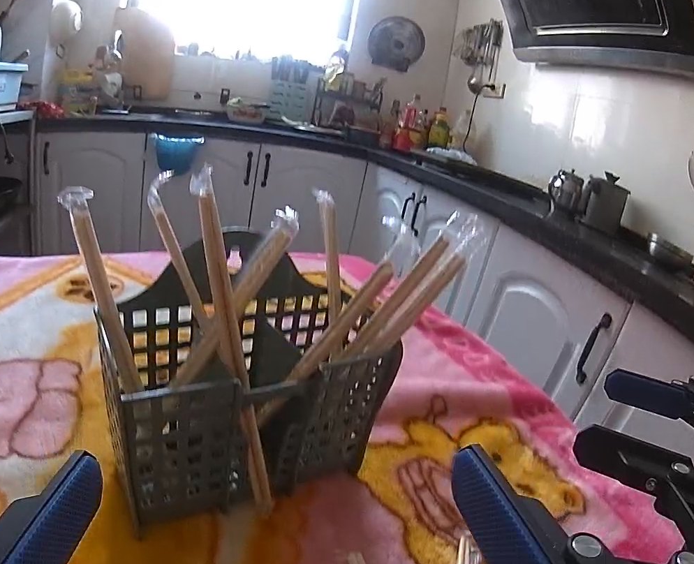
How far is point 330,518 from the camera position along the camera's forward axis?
258 mm

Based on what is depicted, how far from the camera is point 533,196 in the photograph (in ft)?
4.444

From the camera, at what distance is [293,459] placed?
0.850 feet

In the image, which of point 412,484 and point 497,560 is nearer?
point 497,560

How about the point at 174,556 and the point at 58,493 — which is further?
the point at 174,556

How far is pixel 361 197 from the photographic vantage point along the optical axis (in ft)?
5.472

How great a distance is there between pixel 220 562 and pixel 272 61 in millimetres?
2102

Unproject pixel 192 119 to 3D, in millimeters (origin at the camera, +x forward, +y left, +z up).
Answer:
(1480, 555, 633)

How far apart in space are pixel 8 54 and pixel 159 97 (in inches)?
29.76

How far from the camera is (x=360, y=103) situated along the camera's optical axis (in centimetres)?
197.4

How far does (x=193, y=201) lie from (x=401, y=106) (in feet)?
3.845

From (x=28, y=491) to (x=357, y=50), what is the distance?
2.201 metres

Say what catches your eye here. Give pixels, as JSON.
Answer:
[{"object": "dark green mesh utensil basket", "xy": [200, 445]}]

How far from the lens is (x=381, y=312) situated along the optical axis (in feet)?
0.891

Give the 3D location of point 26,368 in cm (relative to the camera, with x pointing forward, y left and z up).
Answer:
(30.3, 28.5, -7.1)

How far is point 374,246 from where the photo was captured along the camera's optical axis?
5.023 ft

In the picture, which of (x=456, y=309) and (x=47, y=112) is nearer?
(x=456, y=309)

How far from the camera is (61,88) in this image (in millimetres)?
1509
